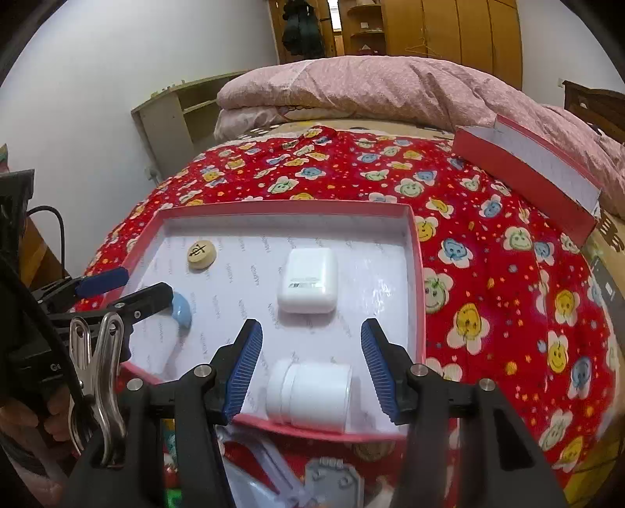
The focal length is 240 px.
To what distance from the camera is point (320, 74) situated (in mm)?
585

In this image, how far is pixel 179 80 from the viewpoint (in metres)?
1.18

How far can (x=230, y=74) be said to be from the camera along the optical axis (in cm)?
121.5

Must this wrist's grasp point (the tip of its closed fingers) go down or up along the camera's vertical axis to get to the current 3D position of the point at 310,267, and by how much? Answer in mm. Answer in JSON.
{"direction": "up", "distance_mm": 33}

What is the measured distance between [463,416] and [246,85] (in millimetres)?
892

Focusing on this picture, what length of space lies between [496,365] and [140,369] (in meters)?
0.26

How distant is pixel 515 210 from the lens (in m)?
0.19

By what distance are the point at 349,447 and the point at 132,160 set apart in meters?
1.65

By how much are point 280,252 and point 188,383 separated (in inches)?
6.28

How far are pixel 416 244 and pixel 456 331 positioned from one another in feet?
0.24

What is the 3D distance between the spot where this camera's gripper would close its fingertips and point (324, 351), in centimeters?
3.9

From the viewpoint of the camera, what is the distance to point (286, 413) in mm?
107

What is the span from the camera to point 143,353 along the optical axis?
6.75 inches

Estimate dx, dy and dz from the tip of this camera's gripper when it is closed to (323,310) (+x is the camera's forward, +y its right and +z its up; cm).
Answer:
(3.5, 0.6, 0.3)

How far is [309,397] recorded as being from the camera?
0.11 metres

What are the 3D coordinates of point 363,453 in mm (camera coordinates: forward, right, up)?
(115, 32, -122)

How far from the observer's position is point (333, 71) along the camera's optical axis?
0.58 m

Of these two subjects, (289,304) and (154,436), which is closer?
(154,436)

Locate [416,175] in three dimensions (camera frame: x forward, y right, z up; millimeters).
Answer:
(292, 141, 119)

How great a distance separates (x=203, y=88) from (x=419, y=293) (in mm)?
1738

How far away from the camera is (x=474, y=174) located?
28.5 cm

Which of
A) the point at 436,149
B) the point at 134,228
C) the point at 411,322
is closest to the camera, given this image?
the point at 411,322

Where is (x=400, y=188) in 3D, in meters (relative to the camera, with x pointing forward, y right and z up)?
(0.269, 0.106, 0.090)

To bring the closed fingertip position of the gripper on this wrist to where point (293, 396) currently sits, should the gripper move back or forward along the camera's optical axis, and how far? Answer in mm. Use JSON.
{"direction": "back", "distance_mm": 20}

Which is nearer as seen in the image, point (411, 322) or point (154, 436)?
point (154, 436)

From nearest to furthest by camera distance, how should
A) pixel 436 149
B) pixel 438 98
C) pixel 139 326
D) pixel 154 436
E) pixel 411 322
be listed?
pixel 154 436 → pixel 411 322 → pixel 139 326 → pixel 436 149 → pixel 438 98

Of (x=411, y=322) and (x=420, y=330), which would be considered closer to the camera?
(x=420, y=330)
